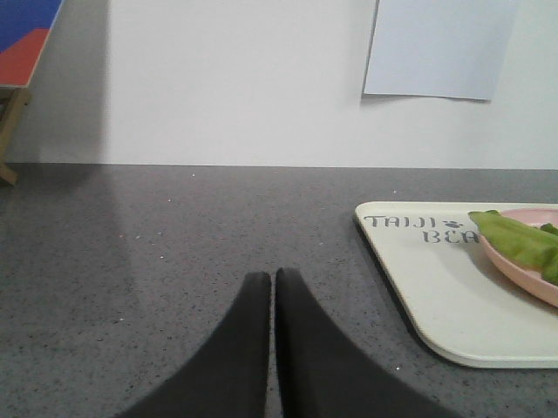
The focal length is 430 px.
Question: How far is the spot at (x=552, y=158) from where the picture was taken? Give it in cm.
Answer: 70.9 centimetres

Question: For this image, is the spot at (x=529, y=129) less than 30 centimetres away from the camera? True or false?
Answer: false

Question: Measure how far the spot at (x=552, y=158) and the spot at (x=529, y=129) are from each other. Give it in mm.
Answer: 69 millimetres

